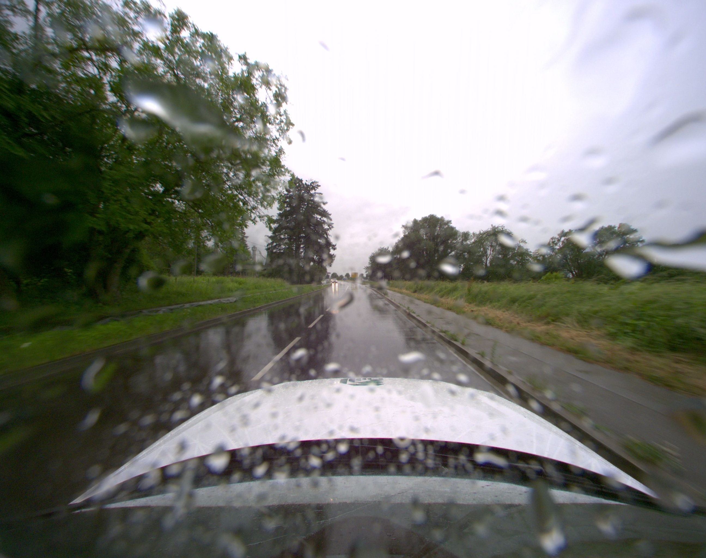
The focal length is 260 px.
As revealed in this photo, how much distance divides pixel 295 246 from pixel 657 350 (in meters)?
63.6

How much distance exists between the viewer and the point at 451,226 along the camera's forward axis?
68.2 metres

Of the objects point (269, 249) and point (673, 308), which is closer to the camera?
point (673, 308)

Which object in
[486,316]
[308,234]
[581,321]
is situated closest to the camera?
[581,321]

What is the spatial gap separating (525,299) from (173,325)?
38.4 ft

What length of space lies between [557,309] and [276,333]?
7.95 meters

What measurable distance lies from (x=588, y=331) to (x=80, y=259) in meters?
17.8

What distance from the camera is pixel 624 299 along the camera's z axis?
19.4 ft

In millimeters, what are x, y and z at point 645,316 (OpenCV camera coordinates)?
(5320, 718, 4881)

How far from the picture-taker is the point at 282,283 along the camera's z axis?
3513 cm

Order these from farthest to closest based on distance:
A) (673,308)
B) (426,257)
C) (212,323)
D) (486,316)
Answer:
(426,257), (212,323), (486,316), (673,308)

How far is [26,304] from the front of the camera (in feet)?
30.5

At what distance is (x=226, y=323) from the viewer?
430 inches

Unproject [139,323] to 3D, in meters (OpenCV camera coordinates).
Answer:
(-6.15, 1.29, 7.43)

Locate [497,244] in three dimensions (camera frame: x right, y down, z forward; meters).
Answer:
(34.16, -8.00, 64.83)

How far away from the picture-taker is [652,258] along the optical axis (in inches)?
2839

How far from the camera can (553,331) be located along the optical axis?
644 centimetres

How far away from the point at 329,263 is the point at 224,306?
48.6 m

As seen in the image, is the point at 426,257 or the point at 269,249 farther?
the point at 426,257

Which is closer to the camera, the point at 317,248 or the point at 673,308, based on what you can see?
the point at 673,308

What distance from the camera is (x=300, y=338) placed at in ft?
22.9

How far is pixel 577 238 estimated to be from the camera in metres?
72.4

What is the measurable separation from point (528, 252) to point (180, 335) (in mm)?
72468
